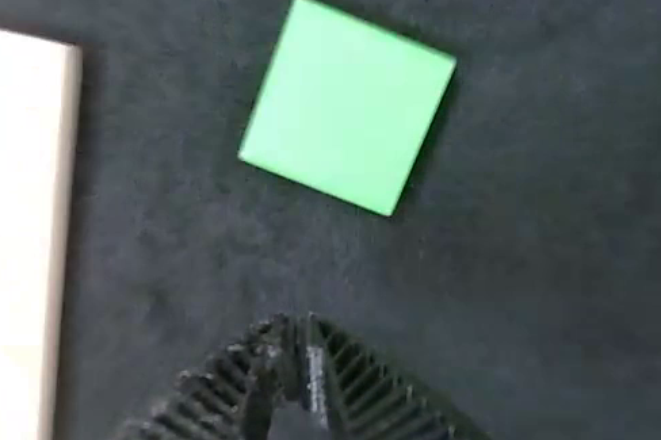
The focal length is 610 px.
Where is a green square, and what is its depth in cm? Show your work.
Position in the image: (346, 102)
Edges: (312, 189), (377, 25)
Size in the image = √((377 - 312)² + (189 - 25)²) = 176 px
Real size ≈ 3.7 cm
Distance = focal length × real size / size in the image = 610 × 3.7 / 176 = 12.8 cm
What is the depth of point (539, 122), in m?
0.14
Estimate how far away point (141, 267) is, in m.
0.15
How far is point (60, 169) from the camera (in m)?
0.14
